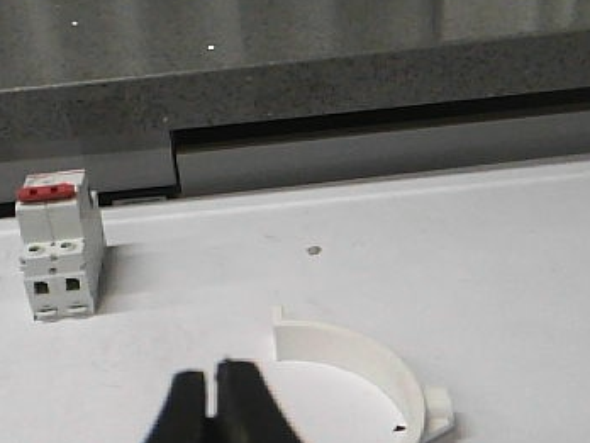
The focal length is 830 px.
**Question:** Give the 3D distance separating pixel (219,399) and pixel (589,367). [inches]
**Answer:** Roughly 13.5 in.

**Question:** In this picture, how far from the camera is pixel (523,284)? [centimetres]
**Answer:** Roughly 47.6 cm.

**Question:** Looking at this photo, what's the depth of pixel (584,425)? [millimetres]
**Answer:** Roughly 378 mm.

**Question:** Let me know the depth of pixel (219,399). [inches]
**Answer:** Roughly 4.1 in.

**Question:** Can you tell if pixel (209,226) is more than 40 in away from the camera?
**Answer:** No.

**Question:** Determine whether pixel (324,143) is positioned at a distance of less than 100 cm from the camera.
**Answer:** Yes.

